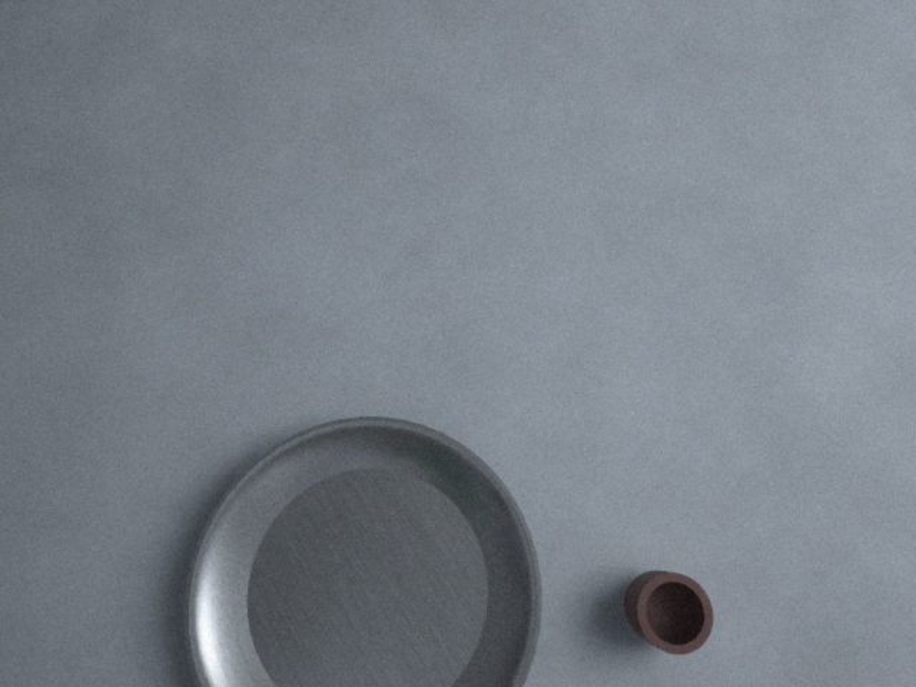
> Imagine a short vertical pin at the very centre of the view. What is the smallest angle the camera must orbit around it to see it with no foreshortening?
73 deg.
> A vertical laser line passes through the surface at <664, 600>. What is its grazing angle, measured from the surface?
90 deg.
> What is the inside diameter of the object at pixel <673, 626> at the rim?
3 cm.
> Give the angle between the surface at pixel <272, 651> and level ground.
0 deg.
